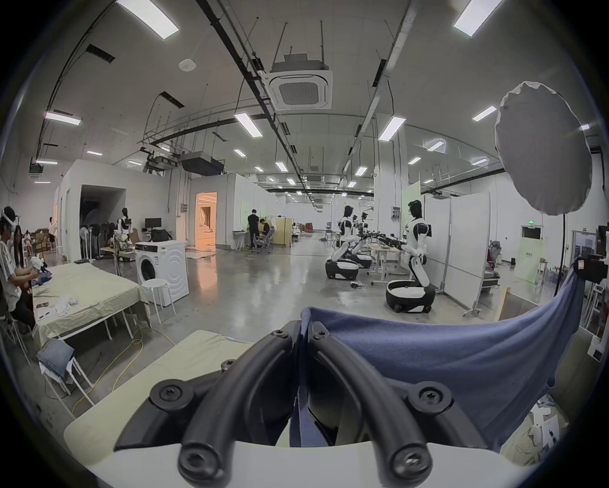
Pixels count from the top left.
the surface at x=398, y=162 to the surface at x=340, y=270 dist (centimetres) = 447
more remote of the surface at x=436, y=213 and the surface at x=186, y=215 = surface at x=186, y=215
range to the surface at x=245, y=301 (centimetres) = 248
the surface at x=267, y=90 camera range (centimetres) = 212
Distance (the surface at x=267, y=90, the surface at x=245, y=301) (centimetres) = 330
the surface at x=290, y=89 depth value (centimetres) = 213
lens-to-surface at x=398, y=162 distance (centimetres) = 525
